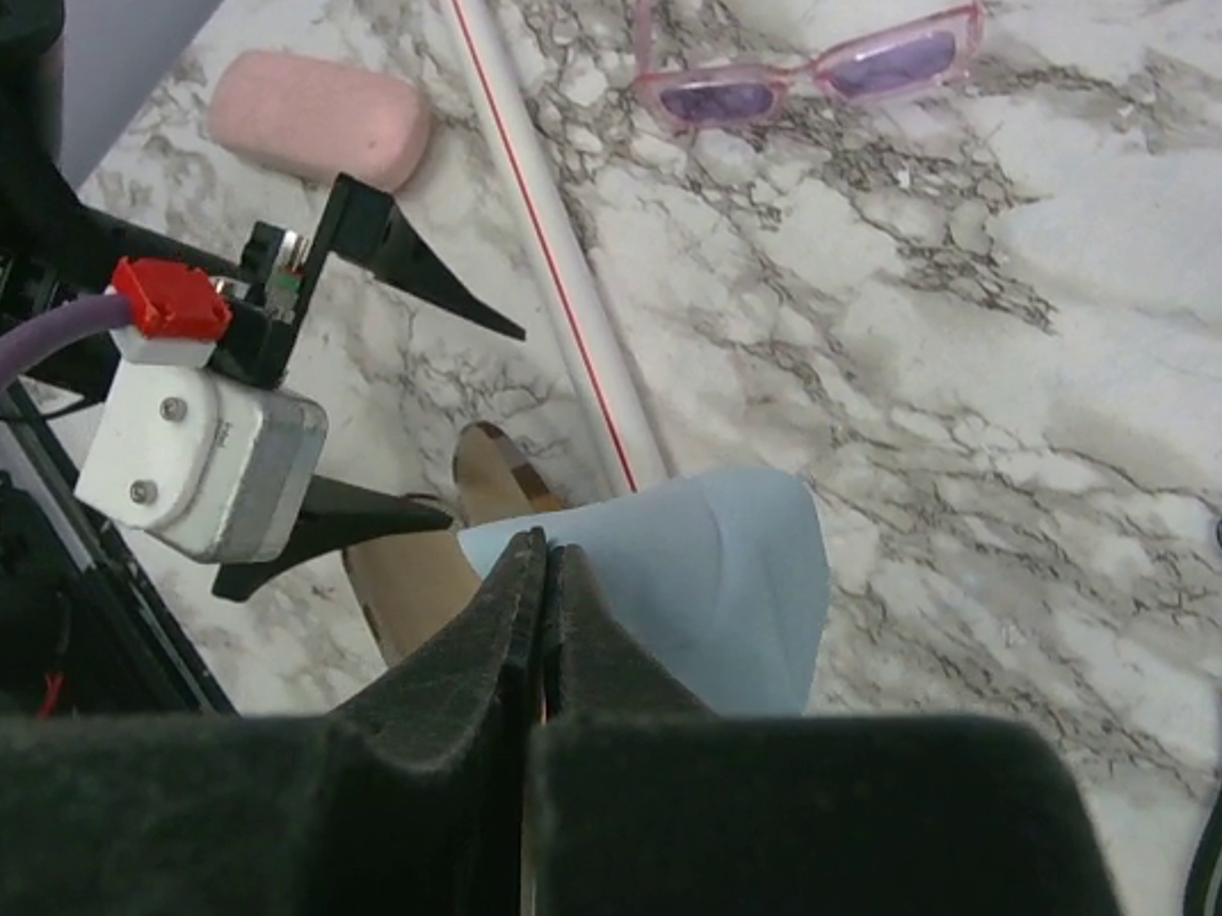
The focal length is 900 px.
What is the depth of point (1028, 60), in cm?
37.4
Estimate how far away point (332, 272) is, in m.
0.499
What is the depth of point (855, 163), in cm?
39.4
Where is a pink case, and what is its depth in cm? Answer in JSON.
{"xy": [320, 115], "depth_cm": 48.0}
